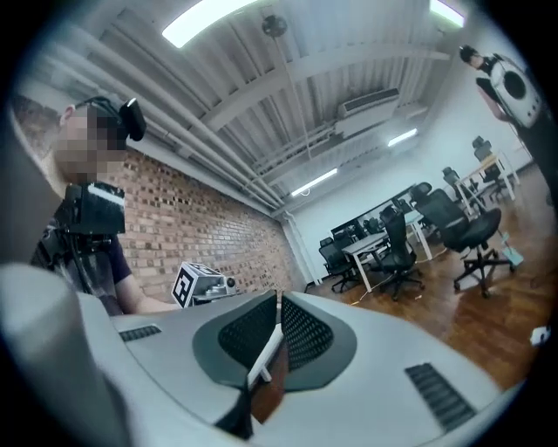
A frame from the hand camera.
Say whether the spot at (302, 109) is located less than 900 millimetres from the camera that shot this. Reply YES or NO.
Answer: NO
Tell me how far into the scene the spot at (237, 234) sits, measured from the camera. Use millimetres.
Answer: The camera sees the spot at (237, 234) at a depth of 1806 millimetres.
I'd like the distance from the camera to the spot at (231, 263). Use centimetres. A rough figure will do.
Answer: The distance between the lens and the spot at (231, 263) is 140 centimetres.
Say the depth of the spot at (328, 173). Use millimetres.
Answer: The spot at (328, 173) sits 2734 millimetres from the camera.
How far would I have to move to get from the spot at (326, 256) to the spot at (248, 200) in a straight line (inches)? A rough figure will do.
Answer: Taking depth into account, the spot at (326, 256) and the spot at (248, 200) are 87 inches apart.
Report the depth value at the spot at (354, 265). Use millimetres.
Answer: The spot at (354, 265) appears at a camera distance of 2625 millimetres.
